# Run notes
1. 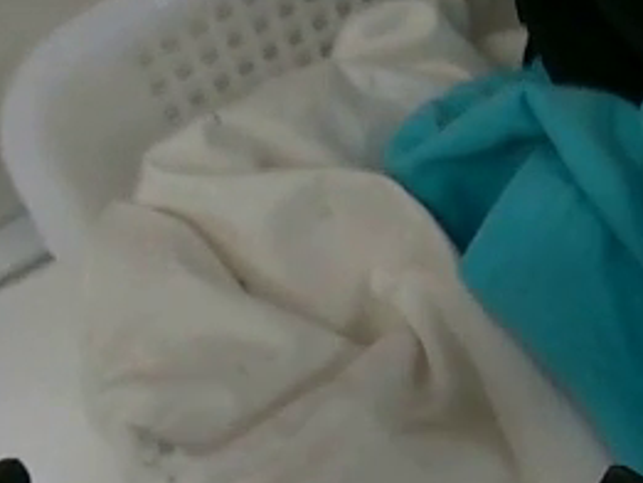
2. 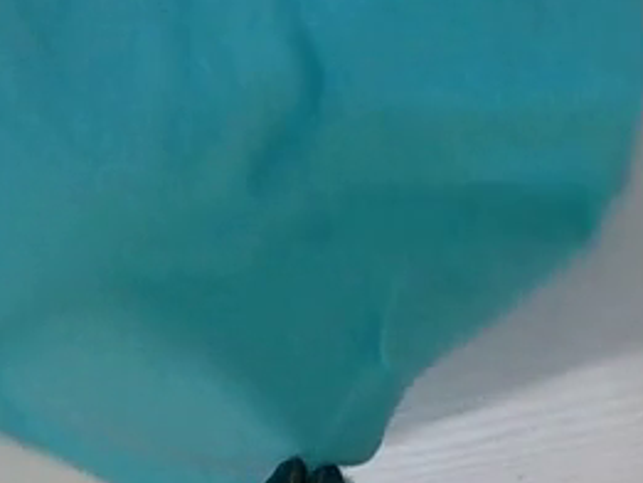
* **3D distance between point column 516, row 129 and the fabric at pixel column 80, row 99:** 12.5cm
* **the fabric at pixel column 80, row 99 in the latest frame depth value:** 28.8cm
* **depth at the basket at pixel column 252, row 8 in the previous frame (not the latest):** 34.3cm
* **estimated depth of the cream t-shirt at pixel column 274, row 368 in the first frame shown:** 27.7cm
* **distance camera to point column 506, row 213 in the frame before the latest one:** 27.9cm
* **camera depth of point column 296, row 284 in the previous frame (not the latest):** 29.6cm
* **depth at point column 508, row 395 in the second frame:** 28.0cm
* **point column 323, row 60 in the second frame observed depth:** 26.3cm
